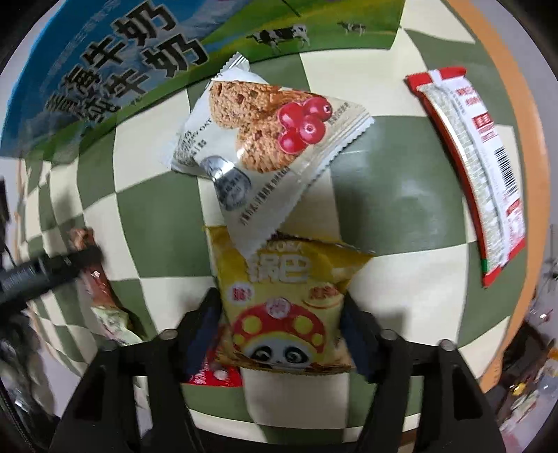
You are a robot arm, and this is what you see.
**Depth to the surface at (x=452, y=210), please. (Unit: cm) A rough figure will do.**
9 cm

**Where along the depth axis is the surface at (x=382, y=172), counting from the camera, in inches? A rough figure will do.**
4 in

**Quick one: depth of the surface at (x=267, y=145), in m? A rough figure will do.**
0.09 m

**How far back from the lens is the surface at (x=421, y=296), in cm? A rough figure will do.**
10 cm

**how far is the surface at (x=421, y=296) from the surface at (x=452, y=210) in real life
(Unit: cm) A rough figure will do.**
5 cm

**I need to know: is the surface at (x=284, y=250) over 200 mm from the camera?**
no

